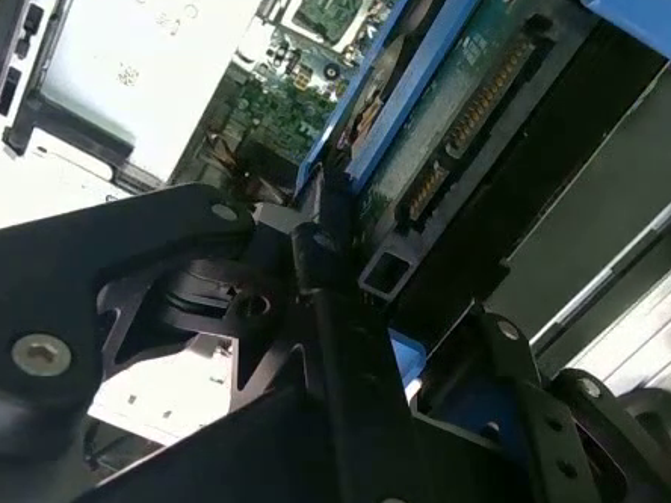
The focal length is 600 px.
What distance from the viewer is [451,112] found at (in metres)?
0.114

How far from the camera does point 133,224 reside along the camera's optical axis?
0.095 m

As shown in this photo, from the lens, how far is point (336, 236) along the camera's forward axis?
126mm

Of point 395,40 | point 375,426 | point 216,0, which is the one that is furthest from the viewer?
point 216,0

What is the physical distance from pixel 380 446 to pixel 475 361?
5.0 centimetres

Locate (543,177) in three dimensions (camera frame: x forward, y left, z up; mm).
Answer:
(107, -37, 13)

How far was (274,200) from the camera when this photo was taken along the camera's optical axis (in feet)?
1.253

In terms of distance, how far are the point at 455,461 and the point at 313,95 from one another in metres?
0.389

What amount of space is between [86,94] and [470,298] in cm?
25.6

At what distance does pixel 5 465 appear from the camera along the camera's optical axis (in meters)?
0.065

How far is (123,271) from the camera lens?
87 millimetres

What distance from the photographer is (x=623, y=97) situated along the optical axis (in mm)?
98

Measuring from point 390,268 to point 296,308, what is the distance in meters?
0.028

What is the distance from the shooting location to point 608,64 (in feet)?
0.316

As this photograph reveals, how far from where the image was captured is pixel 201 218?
10.5cm

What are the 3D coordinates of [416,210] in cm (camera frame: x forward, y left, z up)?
(11.6, -1.6, 0.8)

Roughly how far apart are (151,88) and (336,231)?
212 millimetres

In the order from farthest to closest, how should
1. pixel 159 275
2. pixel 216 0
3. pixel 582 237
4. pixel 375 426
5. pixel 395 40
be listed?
pixel 582 237, pixel 216 0, pixel 395 40, pixel 159 275, pixel 375 426

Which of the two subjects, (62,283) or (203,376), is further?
(203,376)

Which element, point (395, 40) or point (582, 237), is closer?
point (395, 40)

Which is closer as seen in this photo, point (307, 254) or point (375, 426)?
point (375, 426)

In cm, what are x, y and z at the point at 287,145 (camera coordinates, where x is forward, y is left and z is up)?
(46.5, 3.7, 8.1)
